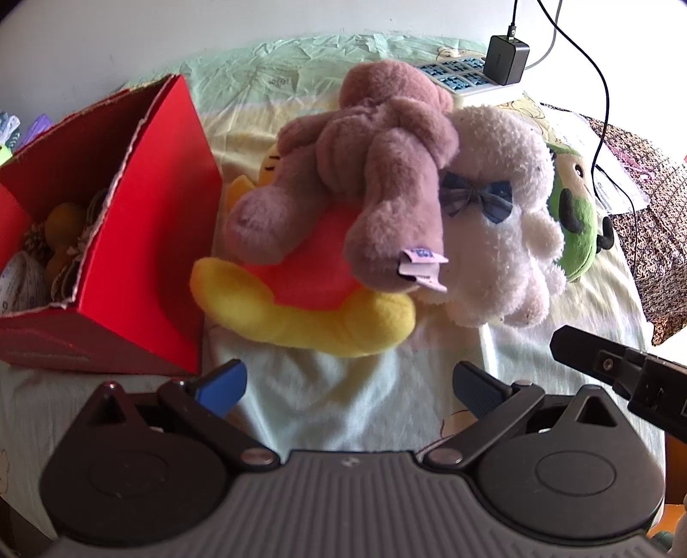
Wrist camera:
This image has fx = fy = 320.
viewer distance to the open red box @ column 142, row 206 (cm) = 14.4
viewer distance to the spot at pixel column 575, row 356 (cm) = 10.4
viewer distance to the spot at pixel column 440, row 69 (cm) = 32.9
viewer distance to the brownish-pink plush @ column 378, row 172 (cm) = 12.8
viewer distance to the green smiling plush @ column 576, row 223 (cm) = 18.4
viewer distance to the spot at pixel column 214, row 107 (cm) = 35.1
